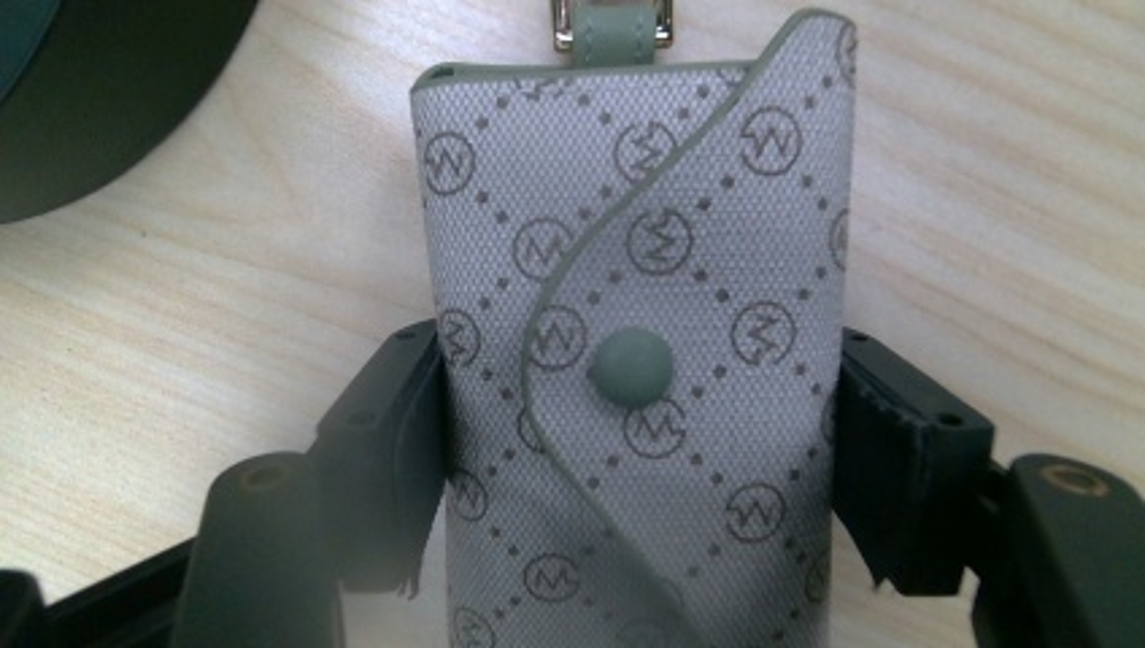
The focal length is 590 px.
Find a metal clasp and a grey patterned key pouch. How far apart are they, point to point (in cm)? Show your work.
Metal clasp: pixel (665, 39), depth: about 8.8 cm
Grey patterned key pouch: pixel (638, 184), depth: about 6.6 cm
Offset across the image: about 2.8 cm
Depth offset = 8.8 - 6.6 = 2.2 cm
Straight-line distance = sqrt(offset across the image^2 + depth offset^2) = sqrt(2.8^2 + 2.2^2) = 3.6 cm
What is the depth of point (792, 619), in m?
0.075
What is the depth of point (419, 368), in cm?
7.7
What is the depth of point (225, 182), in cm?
10.2
